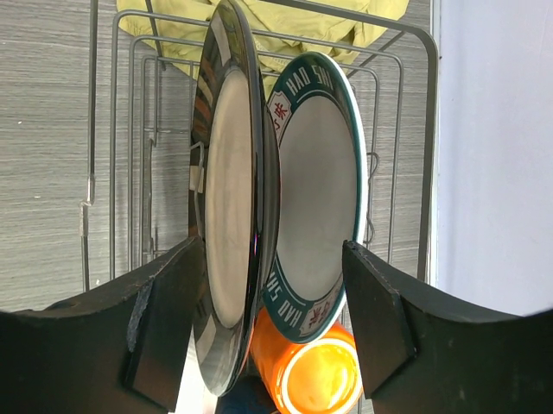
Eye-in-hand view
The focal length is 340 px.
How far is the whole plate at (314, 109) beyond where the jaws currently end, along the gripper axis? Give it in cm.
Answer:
around 9.8 cm
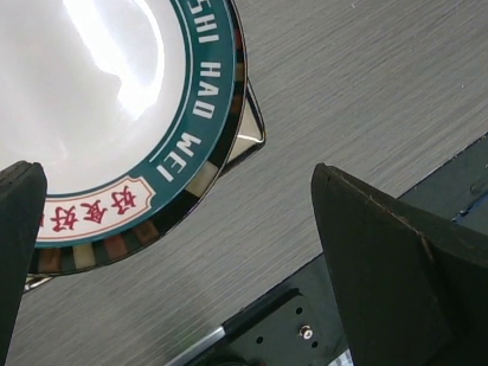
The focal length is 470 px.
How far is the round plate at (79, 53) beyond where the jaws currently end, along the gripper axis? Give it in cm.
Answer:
around 11.6 cm
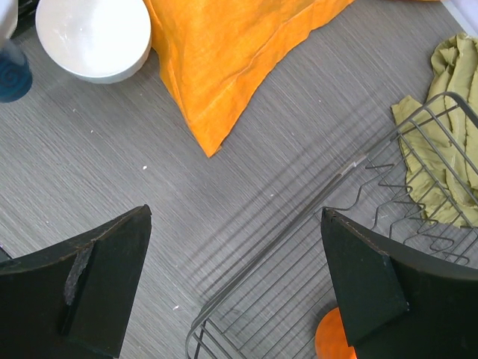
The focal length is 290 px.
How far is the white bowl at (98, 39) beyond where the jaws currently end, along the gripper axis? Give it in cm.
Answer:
around 23.6 cm
